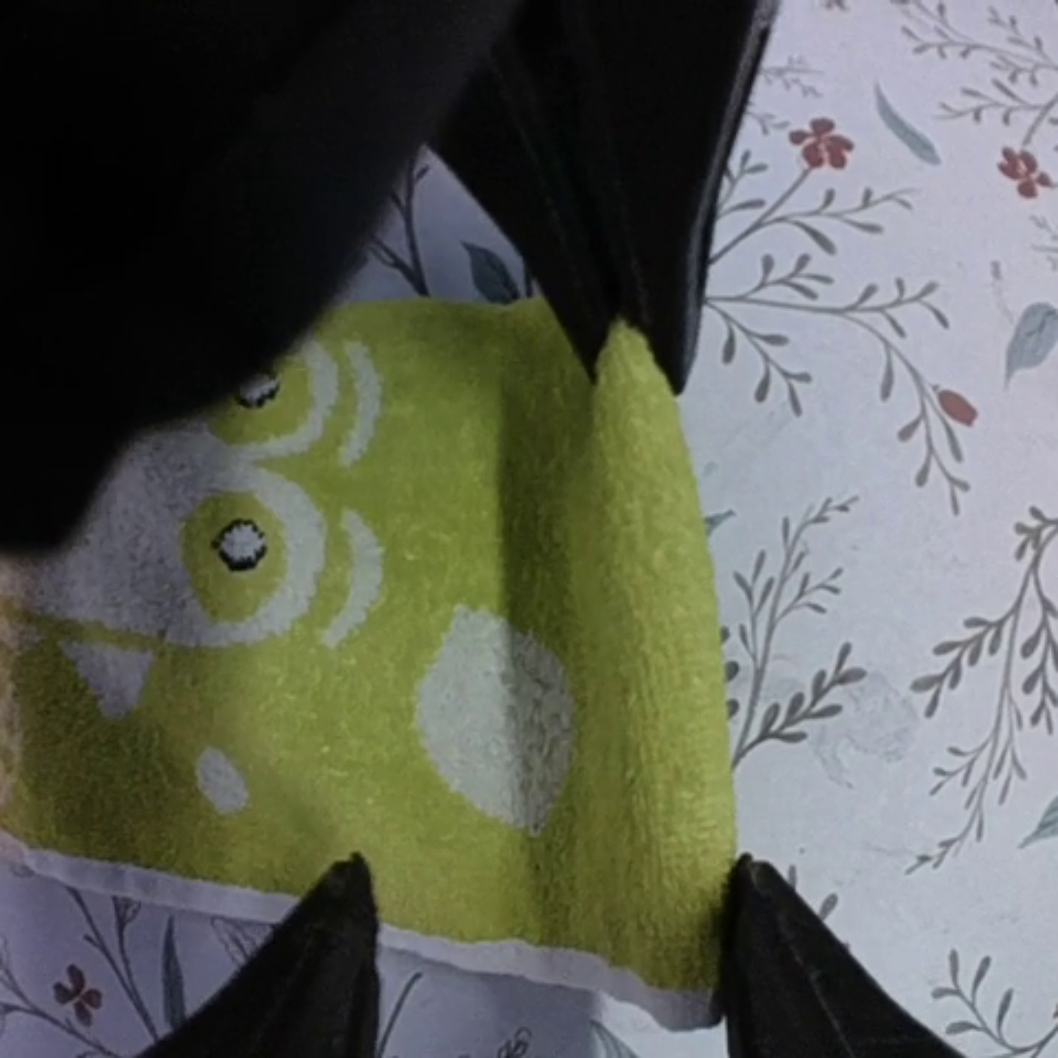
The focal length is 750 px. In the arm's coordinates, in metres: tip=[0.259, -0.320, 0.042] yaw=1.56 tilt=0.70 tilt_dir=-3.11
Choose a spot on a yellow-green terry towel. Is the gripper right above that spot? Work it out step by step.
Yellow-green terry towel: pixel (384, 607)
Spot straight below the gripper: (560, 862)
Error right in the image ≈ -0.033 m
Error up in the image ≈ 0.046 m
Image right, in the arm's axes = (cos(yaw), sin(yaw)) = (cos(1.56), sin(1.56)) = (0.011, 1.000)
Image up, in the arm's axes = (-sin(yaw), cos(yaw)) = (-1.000, 0.011)
Move = error right × image right + error up × image up = -0.033 × (0.011, 1.000) + 0.046 × (-1.000, 0.011) = (-0.046, -0.032) m
New position = tip + move = (0.259, -0.320) + (-0.046, -0.032) = (0.213, -0.352) m
Distance to move = √((-0.046)² + (-0.032)²) = 0.056 m
Lined up (within 0.02 m)? 0.056 ≥ 0.02, so no
